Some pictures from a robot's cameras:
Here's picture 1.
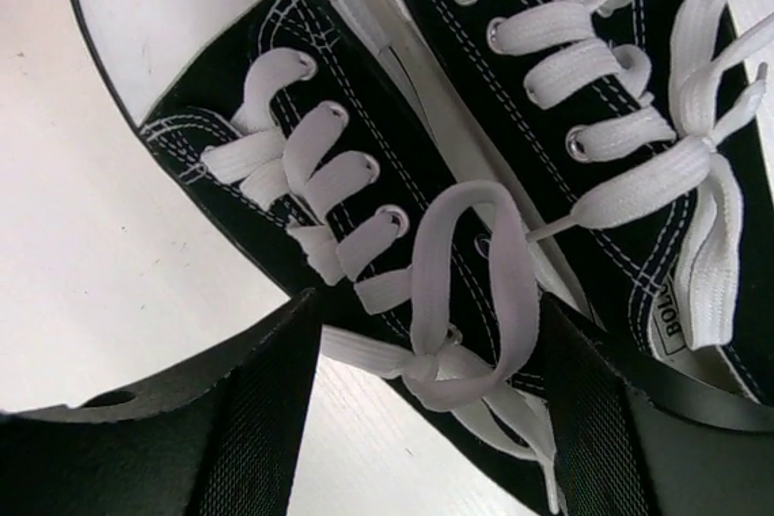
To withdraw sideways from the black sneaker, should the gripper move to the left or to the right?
right
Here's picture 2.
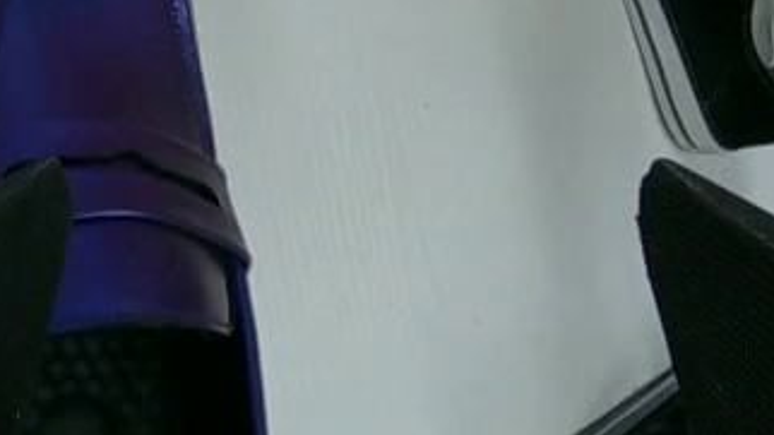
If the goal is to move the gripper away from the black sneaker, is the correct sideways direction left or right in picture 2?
left
